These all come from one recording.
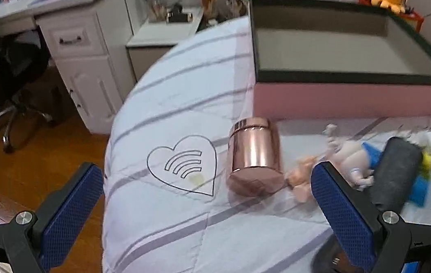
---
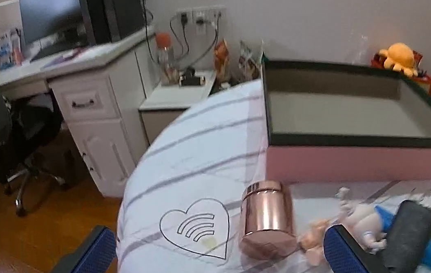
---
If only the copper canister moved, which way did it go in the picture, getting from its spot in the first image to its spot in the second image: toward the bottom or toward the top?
toward the bottom

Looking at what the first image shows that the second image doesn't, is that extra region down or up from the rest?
down

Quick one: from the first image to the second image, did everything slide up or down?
down

